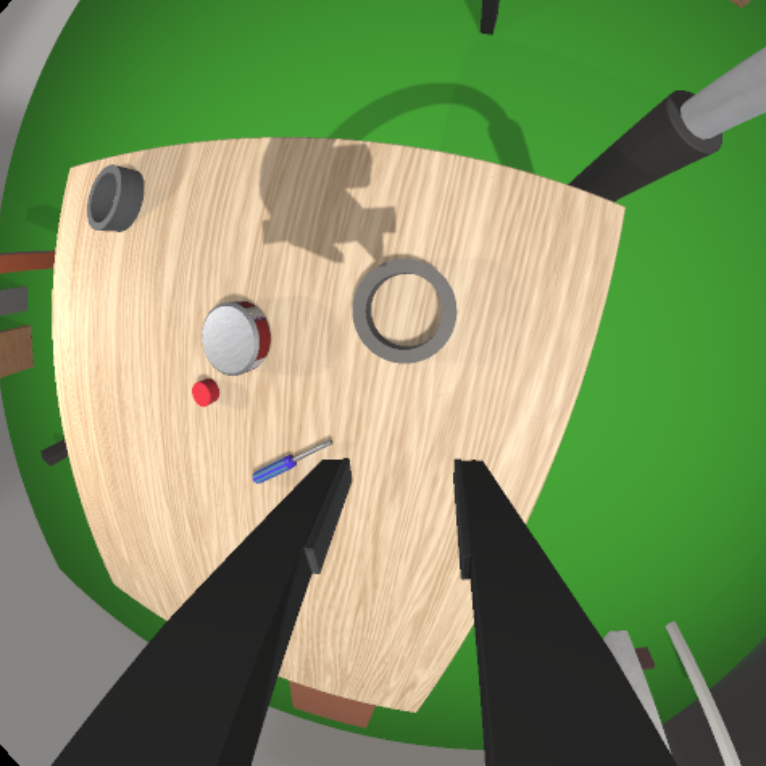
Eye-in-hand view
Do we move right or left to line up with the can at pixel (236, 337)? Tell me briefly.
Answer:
Left for the can at pixel (236, 337).
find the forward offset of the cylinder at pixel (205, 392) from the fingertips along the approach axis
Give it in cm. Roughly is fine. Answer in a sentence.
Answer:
The cylinder at pixel (205, 392) is 27 cm ahead.
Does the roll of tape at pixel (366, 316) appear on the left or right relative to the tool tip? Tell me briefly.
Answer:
Left!
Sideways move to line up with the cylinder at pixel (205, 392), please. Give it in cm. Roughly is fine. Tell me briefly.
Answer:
28 cm left.
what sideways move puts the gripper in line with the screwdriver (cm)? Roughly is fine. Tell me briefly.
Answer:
Best guess: 17 cm left.
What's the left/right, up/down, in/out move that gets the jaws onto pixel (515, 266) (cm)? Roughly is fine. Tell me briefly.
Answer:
Roughly 9 cm right, 6 cm up and 27 cm forward.
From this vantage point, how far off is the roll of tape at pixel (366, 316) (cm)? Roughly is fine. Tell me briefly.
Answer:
Maybe 34 cm.
